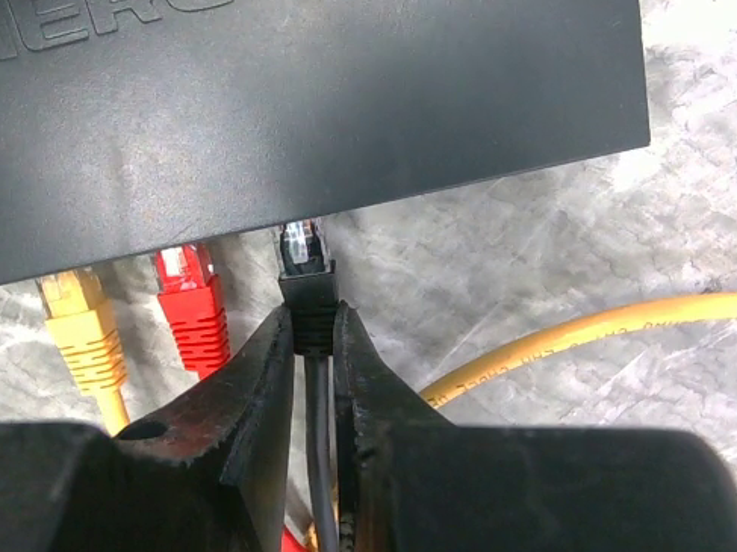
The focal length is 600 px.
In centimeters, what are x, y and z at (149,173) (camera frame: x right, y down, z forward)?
(-4.5, -2.1, 11.9)

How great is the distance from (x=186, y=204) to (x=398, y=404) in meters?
0.064

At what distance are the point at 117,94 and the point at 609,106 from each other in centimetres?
9.9

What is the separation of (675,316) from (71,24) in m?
0.156

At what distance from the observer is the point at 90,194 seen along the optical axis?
120mm

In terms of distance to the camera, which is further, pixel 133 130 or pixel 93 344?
pixel 93 344

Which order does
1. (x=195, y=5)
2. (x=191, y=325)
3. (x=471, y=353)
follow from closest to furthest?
(x=195, y=5), (x=191, y=325), (x=471, y=353)

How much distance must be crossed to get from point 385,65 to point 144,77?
0.048 meters

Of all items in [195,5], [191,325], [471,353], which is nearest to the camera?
[195,5]

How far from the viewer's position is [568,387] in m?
0.166

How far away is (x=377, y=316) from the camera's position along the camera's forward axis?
158 mm

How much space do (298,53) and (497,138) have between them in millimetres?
43

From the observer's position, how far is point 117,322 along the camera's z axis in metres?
0.157

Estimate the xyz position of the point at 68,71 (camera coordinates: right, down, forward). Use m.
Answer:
(-0.059, -0.040, 0.113)

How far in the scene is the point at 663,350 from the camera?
0.531 feet

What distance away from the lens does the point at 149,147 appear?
0.387 feet

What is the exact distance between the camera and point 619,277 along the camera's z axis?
155 millimetres

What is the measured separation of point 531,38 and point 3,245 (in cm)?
11.7

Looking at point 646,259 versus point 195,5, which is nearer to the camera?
point 195,5

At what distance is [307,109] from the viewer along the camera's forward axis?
4.64 inches

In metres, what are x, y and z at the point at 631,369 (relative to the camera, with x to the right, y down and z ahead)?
(0.070, 0.025, 0.164)

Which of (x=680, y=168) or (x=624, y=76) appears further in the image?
(x=680, y=168)

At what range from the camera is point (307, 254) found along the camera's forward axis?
14.0 centimetres
